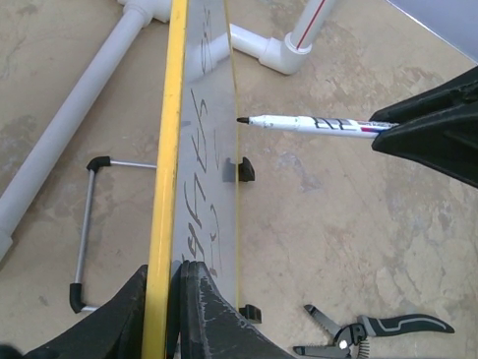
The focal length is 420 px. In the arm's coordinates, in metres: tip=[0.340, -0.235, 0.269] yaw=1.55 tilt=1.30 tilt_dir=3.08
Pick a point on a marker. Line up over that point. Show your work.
Marker: at (349, 128)
Going straight down, the gripper lands at: (172, 269)
Offset right in the image: about 0.105 m
Offset up in the image: about 0.101 m
Image right, in the arm's axes = (cos(yaw), sin(yaw)) = (cos(1.55), sin(1.55)) = (0.021, 1.000)
Image up, in the arm's axes = (-sin(yaw), cos(yaw)) = (-1.000, 0.021)
Move = offset right * image right + offset up * image up = 0.105 * (0.021, 1.000) + 0.101 * (-1.000, 0.021) = (-0.099, 0.107) m
Goal = tip + move = (0.340, -0.235) + (-0.099, 0.107) = (0.241, -0.128) m
Distance to move = sqrt((-0.099)^2 + 0.107^2) = 0.146 m
Lined up before moving (within 0.02 m)? 0.146 >= 0.02, so no
